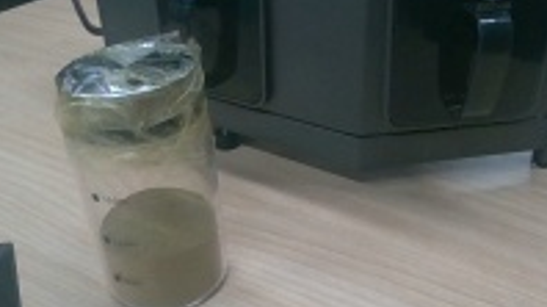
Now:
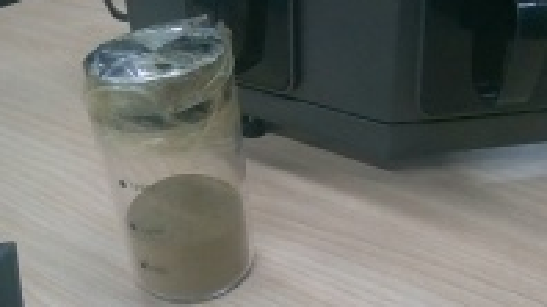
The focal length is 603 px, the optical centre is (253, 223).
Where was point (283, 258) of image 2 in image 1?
[256, 269]
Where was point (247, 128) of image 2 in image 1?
[221, 141]
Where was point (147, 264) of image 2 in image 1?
[121, 276]
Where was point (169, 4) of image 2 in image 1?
[143, 19]
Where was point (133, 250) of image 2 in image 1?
[108, 262]
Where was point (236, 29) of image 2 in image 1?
[207, 44]
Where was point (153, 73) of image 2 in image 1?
[124, 89]
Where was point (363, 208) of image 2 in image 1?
[335, 219]
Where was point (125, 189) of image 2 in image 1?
[98, 203]
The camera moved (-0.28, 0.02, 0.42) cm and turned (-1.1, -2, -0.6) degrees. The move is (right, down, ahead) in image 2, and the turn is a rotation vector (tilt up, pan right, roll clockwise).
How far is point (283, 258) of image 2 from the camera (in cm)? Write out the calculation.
In image 1: (256, 269)
Lens distortion: small
Without the rotation = (256, 269) rotated by (1.1, 2, 0.6) degrees = (277, 258)
Parallax in x = 277 - 283 = -6 px, too small to triangulate
Depth by eye: about 28.0 cm
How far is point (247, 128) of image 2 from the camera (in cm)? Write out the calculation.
In image 1: (221, 141)
Lens distortion: small
Without the rotation = (221, 141) rotated by (1.1, 2, 0.6) degrees = (243, 129)
Parallax in x = 243 - 247 = -4 px, too small to triangulate
Depth by eye: about 37.6 cm
